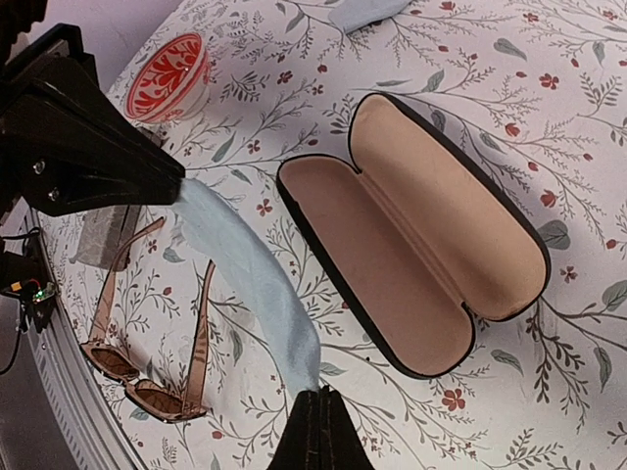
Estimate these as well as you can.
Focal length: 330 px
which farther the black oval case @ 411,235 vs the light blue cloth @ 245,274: the black oval case
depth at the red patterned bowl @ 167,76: 34.2 cm
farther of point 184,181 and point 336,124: point 336,124
